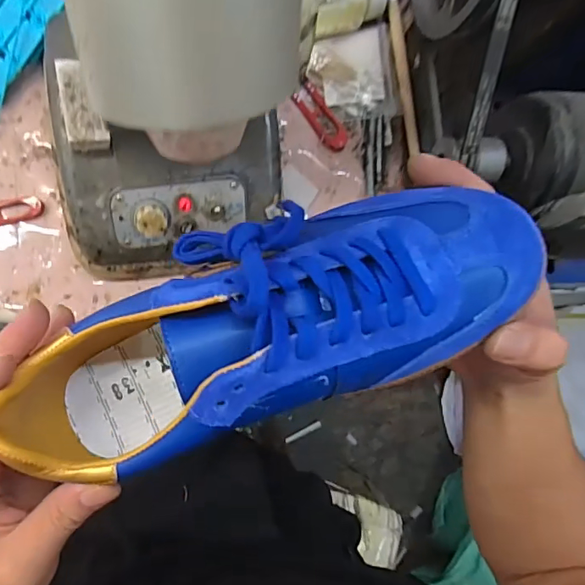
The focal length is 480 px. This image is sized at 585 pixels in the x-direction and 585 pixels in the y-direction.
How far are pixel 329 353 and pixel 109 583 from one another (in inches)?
14.69

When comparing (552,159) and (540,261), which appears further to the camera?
(552,159)

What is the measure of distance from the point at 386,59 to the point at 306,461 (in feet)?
3.099

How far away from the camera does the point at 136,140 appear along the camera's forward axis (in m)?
0.371

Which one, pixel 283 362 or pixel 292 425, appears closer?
pixel 283 362

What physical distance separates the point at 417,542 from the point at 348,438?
0.311 meters

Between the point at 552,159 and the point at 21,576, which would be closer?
the point at 21,576

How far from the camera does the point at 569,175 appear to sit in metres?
0.341

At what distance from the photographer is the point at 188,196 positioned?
0.386 m

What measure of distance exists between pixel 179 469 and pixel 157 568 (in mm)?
90

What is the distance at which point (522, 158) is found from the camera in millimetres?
360

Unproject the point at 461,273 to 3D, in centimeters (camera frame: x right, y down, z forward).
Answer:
(6.8, -0.6, 21.9)

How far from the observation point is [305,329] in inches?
7.28

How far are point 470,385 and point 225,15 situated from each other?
0.999 ft

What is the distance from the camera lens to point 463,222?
0.228 meters

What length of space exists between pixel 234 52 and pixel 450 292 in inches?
5.34

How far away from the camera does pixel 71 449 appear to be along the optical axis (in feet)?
0.761

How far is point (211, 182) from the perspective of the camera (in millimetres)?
389

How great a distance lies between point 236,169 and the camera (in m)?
0.406

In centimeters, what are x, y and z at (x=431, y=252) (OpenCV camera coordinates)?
(5.5, -1.5, 21.9)

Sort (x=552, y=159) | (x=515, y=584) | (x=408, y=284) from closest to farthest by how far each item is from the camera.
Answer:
(x=408, y=284) < (x=552, y=159) < (x=515, y=584)

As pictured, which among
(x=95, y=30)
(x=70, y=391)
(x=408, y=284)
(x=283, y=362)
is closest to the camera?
(x=95, y=30)

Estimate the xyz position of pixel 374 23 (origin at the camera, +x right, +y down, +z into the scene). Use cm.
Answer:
(6.8, -24.6, 49.9)
